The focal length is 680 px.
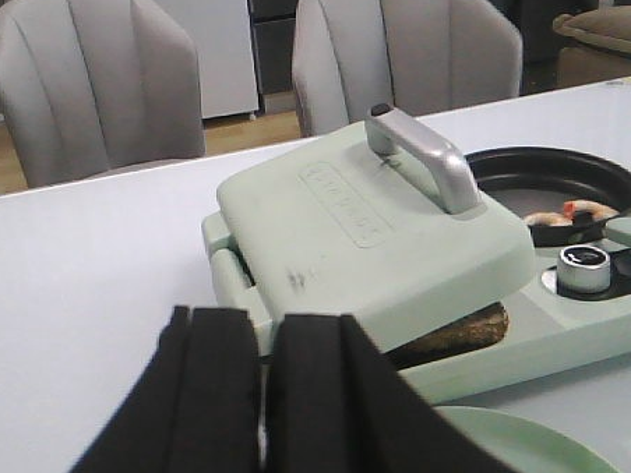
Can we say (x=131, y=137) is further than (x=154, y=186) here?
Yes

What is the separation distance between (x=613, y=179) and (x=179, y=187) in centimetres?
49.0

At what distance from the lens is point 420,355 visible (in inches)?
17.00

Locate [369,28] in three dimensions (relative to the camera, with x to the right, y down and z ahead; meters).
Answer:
(0.113, -0.439, 1.432)

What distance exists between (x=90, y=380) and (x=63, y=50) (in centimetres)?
129.8

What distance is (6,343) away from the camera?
22.69 inches

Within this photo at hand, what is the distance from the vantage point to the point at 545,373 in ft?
1.517

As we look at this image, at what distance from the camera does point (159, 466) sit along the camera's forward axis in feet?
0.243

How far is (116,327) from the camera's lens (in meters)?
0.586

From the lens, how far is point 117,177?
35.21 inches

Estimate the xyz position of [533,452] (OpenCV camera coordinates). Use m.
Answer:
(0.128, 0.127, 0.423)

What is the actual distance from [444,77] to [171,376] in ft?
4.732

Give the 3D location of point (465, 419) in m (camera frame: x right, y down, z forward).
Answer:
(0.092, 0.112, 0.438)

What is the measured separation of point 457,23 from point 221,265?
1084 mm

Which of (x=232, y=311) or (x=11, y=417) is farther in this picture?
(x=11, y=417)

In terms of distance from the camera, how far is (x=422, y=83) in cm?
146.7

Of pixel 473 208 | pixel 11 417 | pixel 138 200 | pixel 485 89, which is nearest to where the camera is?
pixel 473 208

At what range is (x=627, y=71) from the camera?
1736 mm

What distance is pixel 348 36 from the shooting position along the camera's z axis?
1.410 meters

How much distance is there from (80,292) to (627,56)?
154.9cm

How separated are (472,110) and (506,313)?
2.094 feet

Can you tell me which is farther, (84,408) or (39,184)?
(39,184)

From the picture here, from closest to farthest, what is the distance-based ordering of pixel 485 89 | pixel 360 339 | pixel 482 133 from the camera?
1. pixel 360 339
2. pixel 482 133
3. pixel 485 89
